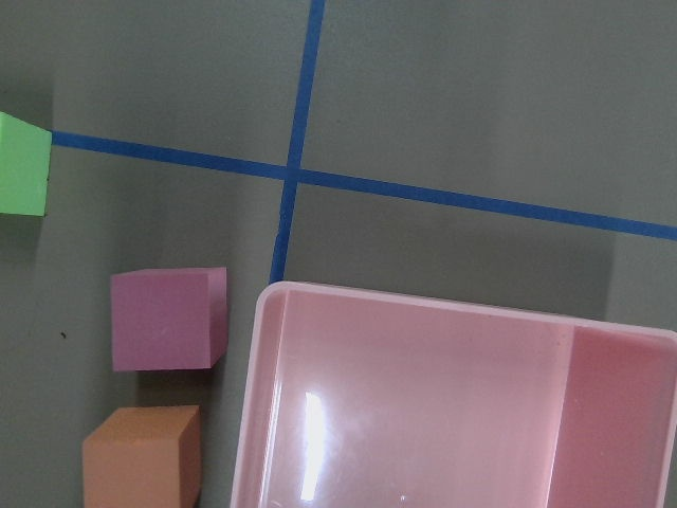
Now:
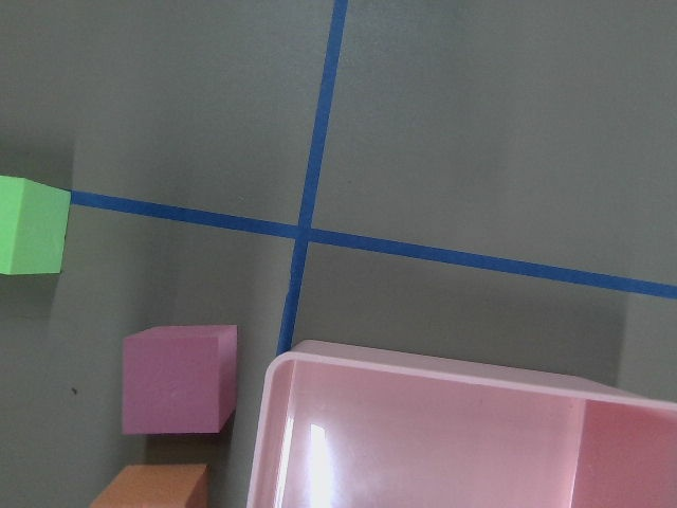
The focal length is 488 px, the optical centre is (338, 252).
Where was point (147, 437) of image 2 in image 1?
[138, 380]
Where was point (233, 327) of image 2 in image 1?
[222, 269]
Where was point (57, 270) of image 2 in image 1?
[41, 213]
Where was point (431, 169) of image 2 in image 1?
[421, 108]
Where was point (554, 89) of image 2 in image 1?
[547, 25]
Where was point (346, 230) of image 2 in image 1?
[336, 170]
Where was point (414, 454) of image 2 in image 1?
[404, 393]
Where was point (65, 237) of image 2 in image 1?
[47, 179]
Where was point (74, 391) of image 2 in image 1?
[63, 335]
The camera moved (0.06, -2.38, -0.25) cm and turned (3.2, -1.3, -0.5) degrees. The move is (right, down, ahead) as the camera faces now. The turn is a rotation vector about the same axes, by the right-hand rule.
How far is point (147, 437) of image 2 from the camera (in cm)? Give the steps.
Match in image 1: (138, 380)
Lens distortion: small
Corrected for the turn = (138, 380) rotated by (-3.2, 1.3, 0.5) degrees = (146, 407)
Parallax in y = 407 - 437 = -30 px
Pixels from centre = 407 - 252 = 155 px
Depth = (focal length · move down - pixels from centre · move ahead) / parallax = (488 · (-2.38) - 155 · (-0.25)) / (-30) = (-1161.44 - (-38.75)) / (-30) = -1122.69 / (-30) = 37.4 cm
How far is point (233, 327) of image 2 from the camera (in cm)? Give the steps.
Match in image 1: (222, 269)
Lens distortion: small
Corrected for the turn = (222, 269) rotated by (-3.2, 1.3, 0.5) degrees = (233, 295)
Parallax in y = 295 - 327 = -32 px
Pixels from centre = 295 - 252 = 43 px
Depth = (focal length · move down - pixels from centre · move ahead) / parallax = (488 · (-2.38) - 43 · (-0.25)) / (-32) = (-1161.44 - (-10.75)) / (-32) = -1150.69 / (-32) = 36.0 cm
